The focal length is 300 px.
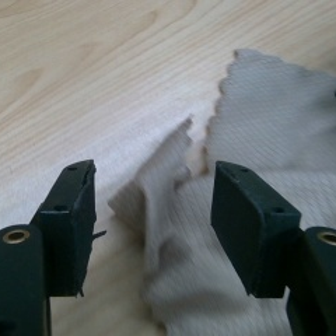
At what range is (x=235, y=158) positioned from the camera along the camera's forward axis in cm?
16.2

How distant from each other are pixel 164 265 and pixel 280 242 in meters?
0.054

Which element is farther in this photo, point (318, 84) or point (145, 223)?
point (318, 84)

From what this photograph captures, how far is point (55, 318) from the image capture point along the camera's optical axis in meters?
0.121

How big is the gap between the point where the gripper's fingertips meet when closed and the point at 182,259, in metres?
0.029

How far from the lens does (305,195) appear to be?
0.412 ft

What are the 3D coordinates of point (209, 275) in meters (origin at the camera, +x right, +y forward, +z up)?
(0.016, 0.124, -0.042)

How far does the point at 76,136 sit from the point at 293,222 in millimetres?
115

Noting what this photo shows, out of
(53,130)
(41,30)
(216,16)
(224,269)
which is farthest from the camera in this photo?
(216,16)

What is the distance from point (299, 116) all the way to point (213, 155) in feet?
0.182

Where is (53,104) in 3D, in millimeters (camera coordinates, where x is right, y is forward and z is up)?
(-63, 160, 35)

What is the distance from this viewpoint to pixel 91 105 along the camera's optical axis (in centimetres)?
16.3

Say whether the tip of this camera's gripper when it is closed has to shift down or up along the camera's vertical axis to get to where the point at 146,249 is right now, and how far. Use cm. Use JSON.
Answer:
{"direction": "down", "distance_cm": 2.6}

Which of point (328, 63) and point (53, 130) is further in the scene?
point (328, 63)

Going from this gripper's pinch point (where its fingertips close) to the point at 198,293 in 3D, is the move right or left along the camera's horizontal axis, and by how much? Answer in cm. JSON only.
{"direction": "right", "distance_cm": 1.9}

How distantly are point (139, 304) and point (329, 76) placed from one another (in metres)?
0.167

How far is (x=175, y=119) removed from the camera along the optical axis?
16.7 cm

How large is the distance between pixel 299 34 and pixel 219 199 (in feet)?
0.516

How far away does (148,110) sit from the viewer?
0.548 feet

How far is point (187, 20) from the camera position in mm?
197

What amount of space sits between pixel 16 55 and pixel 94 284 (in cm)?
13.8

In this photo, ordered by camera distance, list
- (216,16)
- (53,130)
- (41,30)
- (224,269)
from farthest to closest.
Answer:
(216,16), (41,30), (53,130), (224,269)

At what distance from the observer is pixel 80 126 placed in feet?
0.517

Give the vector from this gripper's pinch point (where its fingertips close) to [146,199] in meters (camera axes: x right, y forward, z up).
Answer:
(-0.002, 0.005, -0.005)

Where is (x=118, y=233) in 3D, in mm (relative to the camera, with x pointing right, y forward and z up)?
(-23, 139, -30)

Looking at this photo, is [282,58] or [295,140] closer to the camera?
[295,140]

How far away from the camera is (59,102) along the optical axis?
6.35 inches
